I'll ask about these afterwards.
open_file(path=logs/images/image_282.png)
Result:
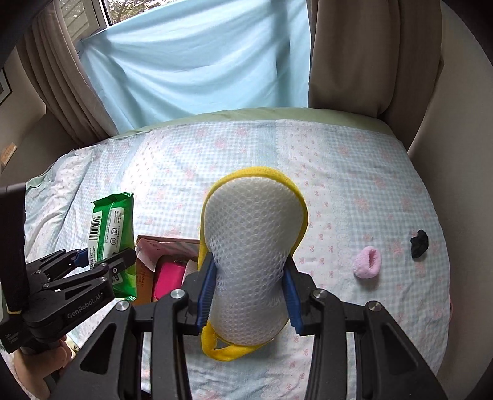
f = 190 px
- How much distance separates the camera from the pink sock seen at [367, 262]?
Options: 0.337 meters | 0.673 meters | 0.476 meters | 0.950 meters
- 0.337 meters
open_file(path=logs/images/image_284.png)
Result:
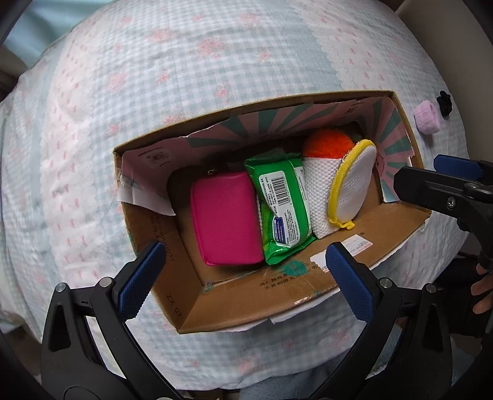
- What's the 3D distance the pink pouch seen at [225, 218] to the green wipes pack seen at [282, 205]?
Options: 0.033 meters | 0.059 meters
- 0.059 meters
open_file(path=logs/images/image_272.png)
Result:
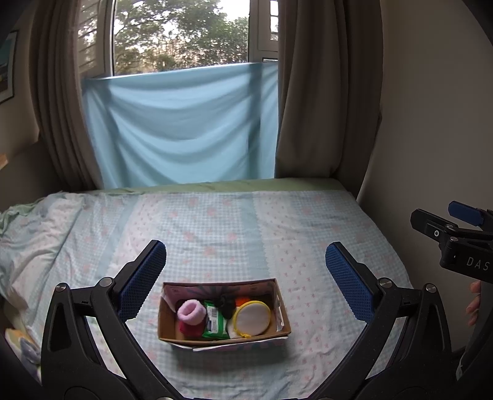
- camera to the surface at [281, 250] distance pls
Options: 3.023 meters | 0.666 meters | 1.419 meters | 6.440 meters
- 0.666 meters
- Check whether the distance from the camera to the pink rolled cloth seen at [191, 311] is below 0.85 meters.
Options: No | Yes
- Yes
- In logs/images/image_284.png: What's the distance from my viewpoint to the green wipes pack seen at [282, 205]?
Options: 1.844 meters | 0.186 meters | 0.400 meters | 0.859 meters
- 0.186 meters
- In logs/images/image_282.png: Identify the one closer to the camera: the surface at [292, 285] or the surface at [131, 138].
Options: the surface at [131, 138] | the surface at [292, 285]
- the surface at [292, 285]
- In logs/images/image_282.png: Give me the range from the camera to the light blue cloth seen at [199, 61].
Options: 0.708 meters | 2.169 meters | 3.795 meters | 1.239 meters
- 0.708 meters
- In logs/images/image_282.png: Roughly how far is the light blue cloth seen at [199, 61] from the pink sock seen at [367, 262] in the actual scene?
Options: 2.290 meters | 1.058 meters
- 1.058 meters
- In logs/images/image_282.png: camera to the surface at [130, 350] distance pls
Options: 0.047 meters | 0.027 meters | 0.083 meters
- 0.047 meters
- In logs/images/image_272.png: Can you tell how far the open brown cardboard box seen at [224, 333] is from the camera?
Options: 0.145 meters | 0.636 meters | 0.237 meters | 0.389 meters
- 0.389 meters
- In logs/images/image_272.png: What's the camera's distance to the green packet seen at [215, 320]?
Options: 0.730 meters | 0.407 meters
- 0.407 meters
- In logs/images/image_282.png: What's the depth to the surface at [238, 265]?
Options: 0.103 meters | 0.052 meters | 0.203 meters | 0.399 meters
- 0.103 meters
